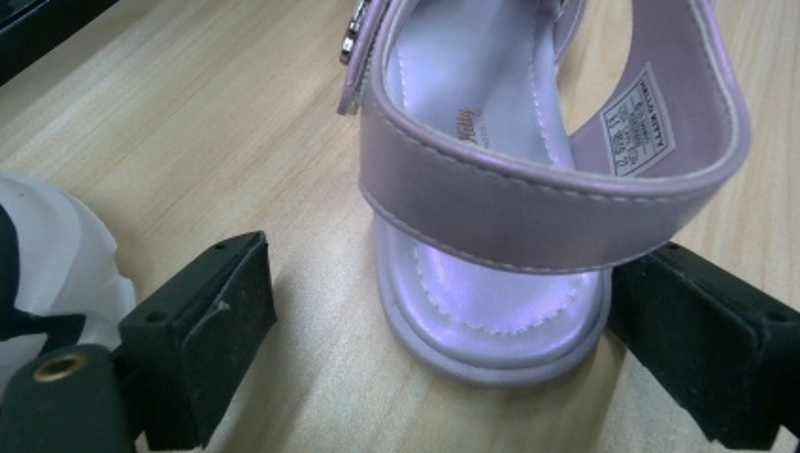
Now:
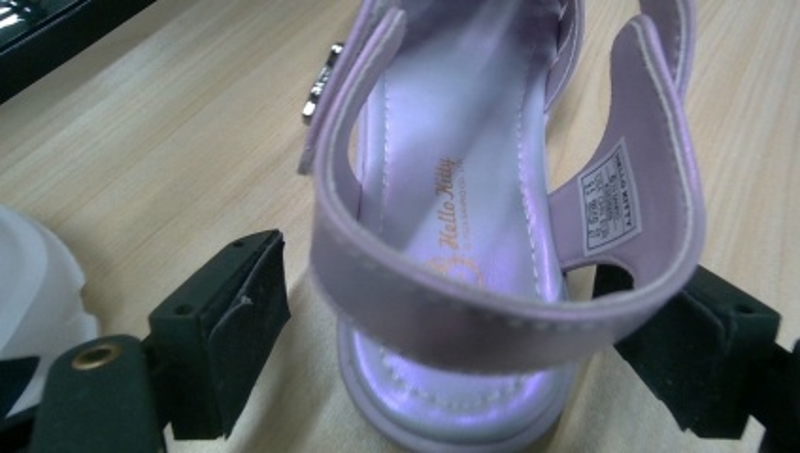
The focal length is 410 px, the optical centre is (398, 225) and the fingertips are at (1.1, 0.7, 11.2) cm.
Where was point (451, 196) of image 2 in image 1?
[475, 143]
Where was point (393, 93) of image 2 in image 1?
[405, 52]
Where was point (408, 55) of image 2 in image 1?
[418, 16]
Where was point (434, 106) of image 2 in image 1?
[448, 63]
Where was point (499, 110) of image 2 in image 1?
[511, 62]
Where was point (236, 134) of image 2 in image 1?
[248, 104]
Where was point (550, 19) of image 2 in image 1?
out of view
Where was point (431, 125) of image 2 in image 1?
[446, 80]
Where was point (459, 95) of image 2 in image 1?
[470, 51]
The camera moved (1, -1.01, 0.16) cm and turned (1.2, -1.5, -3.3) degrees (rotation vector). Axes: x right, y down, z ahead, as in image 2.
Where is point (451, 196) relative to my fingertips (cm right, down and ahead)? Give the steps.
In image 1: (475, 143)
Lens distortion: small
Without the rotation = (475, 143) rotated by (-1.2, 1.5, 3.3) degrees = (490, 156)
Parallax in y = 156 - 196 = -40 px
Pixels from centre = 156 - 225 = -69 px
Depth = (focal length * move down - pixels from centre * move ahead) / parallax = (410 * (-1.01) - (-69) * 0.16) / (-40) = (-414.1 - (-11.04)) / (-40) = -403.06 / (-40) = 10.1 cm
Right of the camera = (x - centre x) * depth / focal length = (451 - 398) * 10.1 / 410 = 1.3 cm
Down from the camera = (y - centre y) * depth / focal length = (196 - 225) * 10.1 / 410 = -0.7 cm
Offset = (right, down, depth) - fingertips = (1.3, -0.7, 10.1) - (1.1, 0.7, 11.2) = (0.2, -1.4, -1.1) cm
Would the fingertips close on that exact spot? maybe
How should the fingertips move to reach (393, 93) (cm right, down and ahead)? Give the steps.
In image 1: (405, 52)
Lens distortion: small
Without the rotation = (405, 52) rotated by (-1.2, 1.5, 3.3) degrees = (425, 63)
Parallax in x = 425 - 393 = 32 px
Pixels from centre = 425 - 398 = 27 px
Depth = (focal length * move right - pixels from centre * move ahead) / parallax = (410 * 1 - 27 * 0.16) / 32 = (410 - 4.32) / 32 = 405.68 / 32 = 12.7 cm
Right of the camera = (x - centre x) * depth / focal length = (393 - 398) * 12.7 / 410 = -0.2 cm
Down from the camera = (y - centre y) * depth / focal length = (93 - 225) * 12.7 / 410 = -4.1 cm
Offset = (right, down, depth) - fingertips = (-0.2, -4.1, 12.7) - (1.1, 0.7, 11.2) = (-1.3, -4.8, 1.5) cm
Would the fingertips close on that exact spot? no
